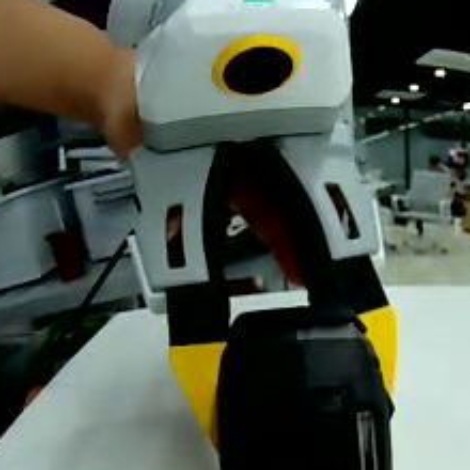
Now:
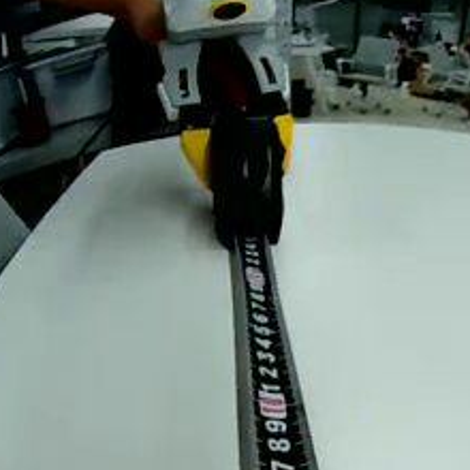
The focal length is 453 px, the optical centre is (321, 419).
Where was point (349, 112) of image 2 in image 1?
[406, 252]
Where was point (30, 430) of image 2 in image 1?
out of view
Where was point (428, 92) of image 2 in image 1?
out of view
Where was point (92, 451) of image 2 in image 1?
out of view
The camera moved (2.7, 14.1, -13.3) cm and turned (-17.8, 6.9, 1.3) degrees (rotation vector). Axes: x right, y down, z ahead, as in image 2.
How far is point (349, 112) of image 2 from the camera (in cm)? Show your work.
Same point in image 1: (406, 252)
Lens distortion: too large to triangulate
Depth by eye ≈ 332.2 cm
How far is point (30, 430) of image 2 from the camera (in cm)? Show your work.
Same point in image 1: out of view, so can't triangulate
Depth by eye ≈ 17.3 cm
